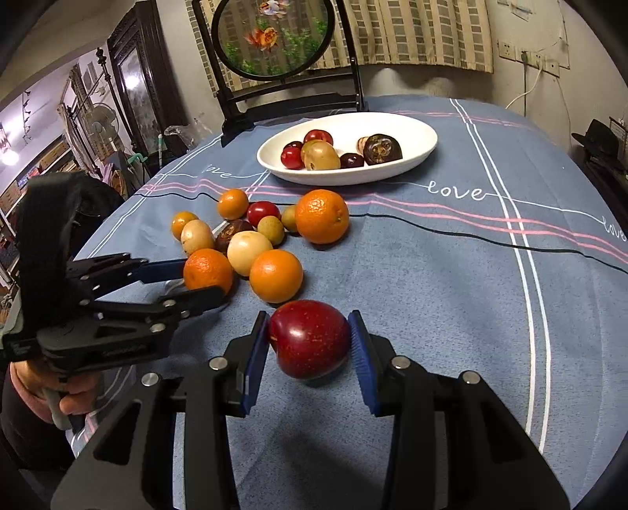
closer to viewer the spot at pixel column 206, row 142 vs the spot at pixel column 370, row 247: the spot at pixel column 370, row 247
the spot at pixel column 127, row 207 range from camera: 40.4 centimetres
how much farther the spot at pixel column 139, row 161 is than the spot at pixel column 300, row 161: 117.1 centimetres
